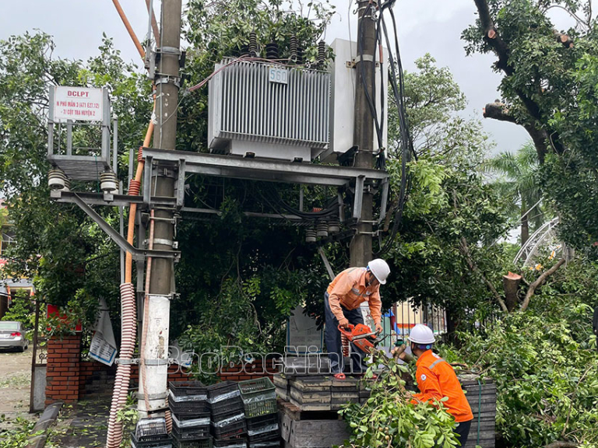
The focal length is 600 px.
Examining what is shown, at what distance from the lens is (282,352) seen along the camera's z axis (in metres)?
11.4

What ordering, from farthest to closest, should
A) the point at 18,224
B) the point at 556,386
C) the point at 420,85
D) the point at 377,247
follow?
the point at 420,85 > the point at 18,224 > the point at 377,247 > the point at 556,386

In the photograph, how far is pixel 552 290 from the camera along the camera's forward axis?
11.0m

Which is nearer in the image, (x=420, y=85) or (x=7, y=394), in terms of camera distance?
(x=7, y=394)

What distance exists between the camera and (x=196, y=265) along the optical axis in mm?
10500

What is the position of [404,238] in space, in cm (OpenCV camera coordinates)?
(179, 24, 1029)

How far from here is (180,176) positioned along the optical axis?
7.49 meters

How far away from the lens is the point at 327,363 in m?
8.16

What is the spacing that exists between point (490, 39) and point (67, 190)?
9186mm

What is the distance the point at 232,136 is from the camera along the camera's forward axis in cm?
787

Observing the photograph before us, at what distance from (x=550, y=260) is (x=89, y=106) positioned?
9.78m

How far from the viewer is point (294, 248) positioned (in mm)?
10853

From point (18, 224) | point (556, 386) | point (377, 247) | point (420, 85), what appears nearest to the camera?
point (556, 386)

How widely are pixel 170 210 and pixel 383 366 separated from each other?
10.7 feet

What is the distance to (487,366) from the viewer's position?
7356mm

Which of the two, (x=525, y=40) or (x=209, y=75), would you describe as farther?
(x=525, y=40)

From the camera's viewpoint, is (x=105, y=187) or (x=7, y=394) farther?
(x=7, y=394)

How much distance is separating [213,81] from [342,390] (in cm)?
436

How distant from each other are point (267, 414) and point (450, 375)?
2119mm

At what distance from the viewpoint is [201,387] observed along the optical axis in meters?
6.99

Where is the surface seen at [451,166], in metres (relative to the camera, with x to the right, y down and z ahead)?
(2.82, -1.07, 11.26)

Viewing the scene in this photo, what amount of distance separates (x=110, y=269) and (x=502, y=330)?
263 inches

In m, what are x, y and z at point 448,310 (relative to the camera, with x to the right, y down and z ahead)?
(2.78, 1.61, 11.29)
